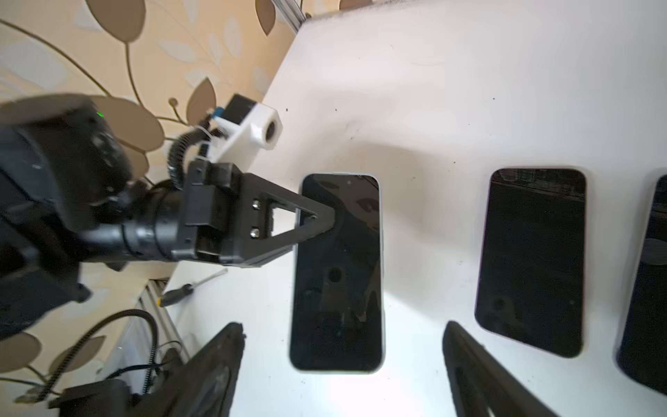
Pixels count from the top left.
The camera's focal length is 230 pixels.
side-to-side offset of the phone at (337, 310) from fingertips
Report lengths in m. Tell me briefly. Answer: Estimate: 0.002 m to the left.
How much more must the gripper move forward for its fingers to be level with the phone at (337, 310)? Report lengths in m. Tell me briefly. Answer: Estimated 0.066 m.
